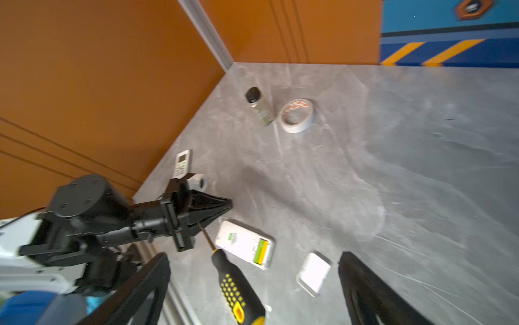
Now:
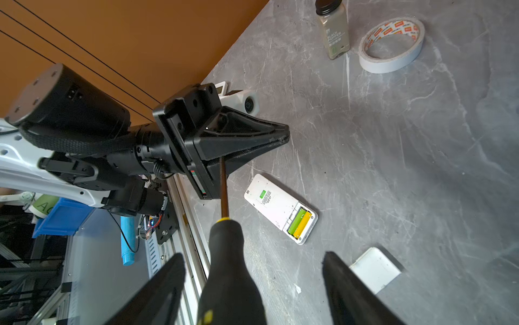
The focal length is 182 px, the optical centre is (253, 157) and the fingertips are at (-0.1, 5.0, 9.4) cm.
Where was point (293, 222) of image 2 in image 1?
[257, 252]
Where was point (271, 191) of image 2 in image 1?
[237, 232]
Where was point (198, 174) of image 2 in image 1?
[182, 234]
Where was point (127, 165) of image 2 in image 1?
[118, 237]
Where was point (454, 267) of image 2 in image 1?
[356, 251]
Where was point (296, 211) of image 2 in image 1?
[257, 243]
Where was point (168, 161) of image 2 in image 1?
[160, 229]
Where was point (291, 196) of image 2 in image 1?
[252, 232]
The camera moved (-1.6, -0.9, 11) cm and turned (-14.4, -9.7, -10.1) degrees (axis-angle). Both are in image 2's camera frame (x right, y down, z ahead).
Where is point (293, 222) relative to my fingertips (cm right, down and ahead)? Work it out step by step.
Match in image 1: (257, 252)
Lens distortion: small, but non-square pixels can throw off triangulation
Estimated depth ≈ 29.7 cm
Right of the camera ≈ 6.6 cm
Down from the camera ≈ 9.9 cm
Offset = (right, down, depth) − fingertips = (6.6, 9.9, 29.7) − (-0.1, 5.0, 9.4) = (6.7, 4.9, 20.3) cm
If I closed now, would that point be between the fingertips? no
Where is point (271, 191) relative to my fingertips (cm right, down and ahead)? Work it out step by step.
Match in image 1: (237, 232)
Lens distortion: small, but non-square pixels can throw off triangulation
Estimated depth ≈ 33.6 cm
Right of the camera ≈ 3.3 cm
Down from the camera ≈ 5.8 cm
Offset = (right, down, depth) − fingertips = (3.3, 5.8, 33.6) − (-0.1, 5.0, 9.4) = (3.4, 0.8, 24.2) cm
If I closed now, would that point be between the fingertips? no
